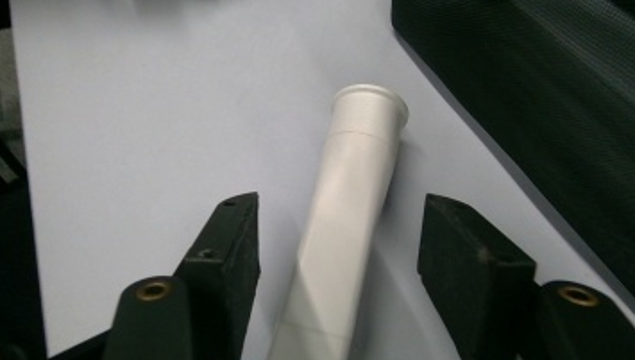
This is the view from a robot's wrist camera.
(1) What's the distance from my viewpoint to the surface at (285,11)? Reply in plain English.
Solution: Its depth is about 7.5 inches.
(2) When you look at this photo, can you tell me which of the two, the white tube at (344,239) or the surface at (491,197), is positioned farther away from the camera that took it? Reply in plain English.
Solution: That's the surface at (491,197).
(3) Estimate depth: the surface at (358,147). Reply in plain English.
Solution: Roughly 4.7 inches.
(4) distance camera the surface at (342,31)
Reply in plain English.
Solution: The depth is 7.1 inches.
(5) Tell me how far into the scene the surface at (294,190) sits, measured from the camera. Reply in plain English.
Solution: The camera is 5.5 inches from the surface at (294,190).
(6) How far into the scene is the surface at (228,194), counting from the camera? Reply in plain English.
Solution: 5.5 inches or so.
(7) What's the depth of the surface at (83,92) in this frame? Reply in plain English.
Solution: Its depth is about 6.8 inches.
